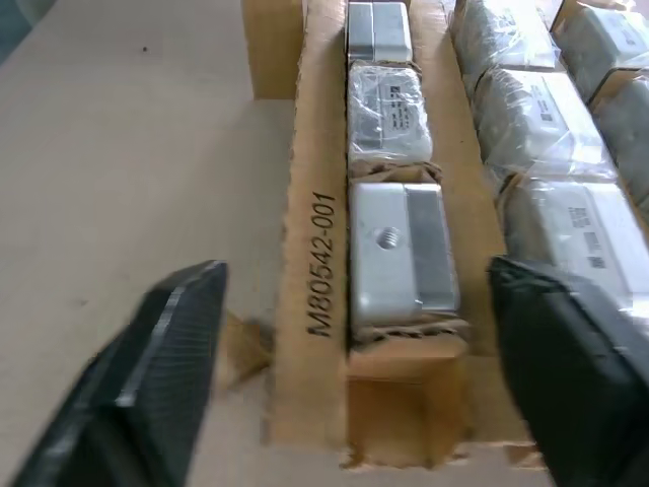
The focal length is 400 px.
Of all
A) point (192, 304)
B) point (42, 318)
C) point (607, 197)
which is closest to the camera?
point (192, 304)

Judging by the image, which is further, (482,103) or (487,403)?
(482,103)

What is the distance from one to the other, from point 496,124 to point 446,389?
80 mm

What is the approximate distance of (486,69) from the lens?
0.138 m

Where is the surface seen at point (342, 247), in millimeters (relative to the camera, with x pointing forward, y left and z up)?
(110, -6, -1)

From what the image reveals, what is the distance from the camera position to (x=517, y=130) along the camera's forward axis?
11.8cm

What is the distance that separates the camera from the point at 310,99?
0.144 meters

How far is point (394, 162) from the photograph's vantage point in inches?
4.53

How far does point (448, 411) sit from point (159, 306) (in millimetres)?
67

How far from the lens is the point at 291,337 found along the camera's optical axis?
0.094 metres

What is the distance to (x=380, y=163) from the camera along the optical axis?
115 millimetres

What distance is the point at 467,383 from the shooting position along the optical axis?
3.48 inches

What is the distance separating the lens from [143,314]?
69 mm

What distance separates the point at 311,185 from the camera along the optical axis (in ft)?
0.397

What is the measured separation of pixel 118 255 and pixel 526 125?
0.143m

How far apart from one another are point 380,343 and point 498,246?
46 millimetres

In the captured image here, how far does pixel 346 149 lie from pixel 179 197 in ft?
0.240

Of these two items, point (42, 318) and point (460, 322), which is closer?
point (460, 322)

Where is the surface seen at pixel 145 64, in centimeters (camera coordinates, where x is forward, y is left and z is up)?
(20.9, 9.2, 9.4)

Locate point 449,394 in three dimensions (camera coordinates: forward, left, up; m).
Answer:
(0.091, -0.030, -0.035)

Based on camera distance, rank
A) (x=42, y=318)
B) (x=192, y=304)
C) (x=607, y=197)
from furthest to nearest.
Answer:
1. (x=42, y=318)
2. (x=607, y=197)
3. (x=192, y=304)

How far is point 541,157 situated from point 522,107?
0.85 inches

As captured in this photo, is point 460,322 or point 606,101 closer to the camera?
point 460,322
